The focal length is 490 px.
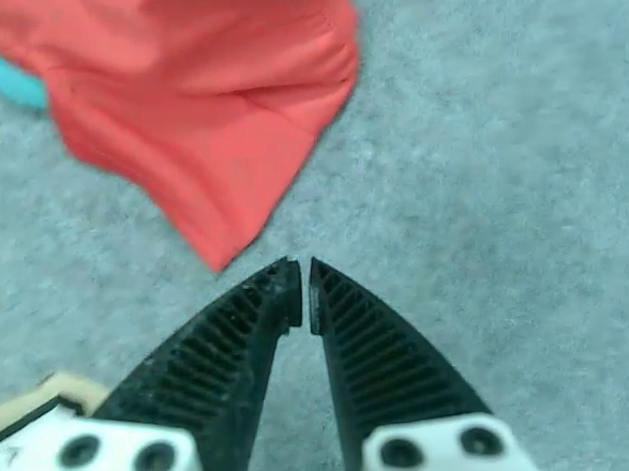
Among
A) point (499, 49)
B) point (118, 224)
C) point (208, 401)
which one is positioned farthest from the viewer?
point (499, 49)

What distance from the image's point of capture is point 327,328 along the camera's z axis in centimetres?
11.1

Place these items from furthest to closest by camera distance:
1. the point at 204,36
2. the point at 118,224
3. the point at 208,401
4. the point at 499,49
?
1. the point at 499,49
2. the point at 118,224
3. the point at 204,36
4. the point at 208,401

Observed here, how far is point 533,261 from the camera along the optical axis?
324mm

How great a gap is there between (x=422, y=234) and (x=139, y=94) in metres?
0.179

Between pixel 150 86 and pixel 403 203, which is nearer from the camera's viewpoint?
pixel 150 86

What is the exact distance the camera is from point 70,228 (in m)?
0.252

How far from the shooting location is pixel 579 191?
0.330 meters

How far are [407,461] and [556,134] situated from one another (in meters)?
0.303

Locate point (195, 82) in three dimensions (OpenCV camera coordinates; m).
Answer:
(-0.057, -0.073, 0.230)

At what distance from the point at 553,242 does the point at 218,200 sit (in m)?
0.223

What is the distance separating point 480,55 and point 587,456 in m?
0.285

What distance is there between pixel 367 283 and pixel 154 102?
0.156 meters

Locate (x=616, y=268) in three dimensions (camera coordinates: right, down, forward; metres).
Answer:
(0.209, 0.023, 0.341)

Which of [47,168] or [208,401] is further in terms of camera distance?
[47,168]

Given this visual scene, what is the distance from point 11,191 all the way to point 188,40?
12.1 cm

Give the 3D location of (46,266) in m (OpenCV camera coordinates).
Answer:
(-0.138, 0.016, 0.251)

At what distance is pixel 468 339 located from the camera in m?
0.316

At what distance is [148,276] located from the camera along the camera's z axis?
263 millimetres

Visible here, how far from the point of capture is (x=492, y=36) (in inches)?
12.07

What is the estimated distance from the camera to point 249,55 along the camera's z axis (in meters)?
0.233

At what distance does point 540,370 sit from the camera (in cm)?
33.2

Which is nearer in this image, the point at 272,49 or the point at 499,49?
the point at 272,49
